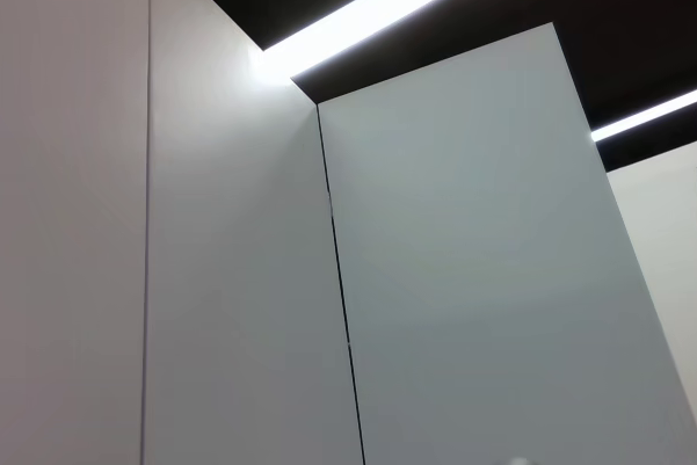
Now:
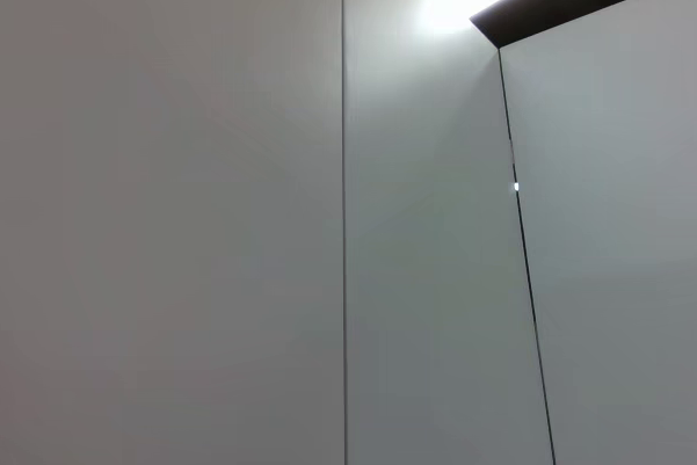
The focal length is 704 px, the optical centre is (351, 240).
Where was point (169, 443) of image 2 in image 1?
out of view
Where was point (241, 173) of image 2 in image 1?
[19, 232]
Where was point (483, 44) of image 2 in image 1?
[301, 100]
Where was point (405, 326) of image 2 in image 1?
[213, 390]
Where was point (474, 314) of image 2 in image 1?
[291, 372]
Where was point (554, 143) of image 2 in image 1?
[370, 198]
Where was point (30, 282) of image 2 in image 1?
out of view
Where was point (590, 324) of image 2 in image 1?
[404, 374]
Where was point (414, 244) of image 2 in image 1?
[226, 302]
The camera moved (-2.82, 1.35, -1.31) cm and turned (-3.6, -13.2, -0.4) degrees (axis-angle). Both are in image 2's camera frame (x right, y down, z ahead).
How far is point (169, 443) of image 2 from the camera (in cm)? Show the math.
In image 1: out of view, so can't triangulate
Depth by eye ~ 44.5 cm
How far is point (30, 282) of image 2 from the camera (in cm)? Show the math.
In image 1: out of view, so can't triangulate
Depth by eye ~ 40.0 cm
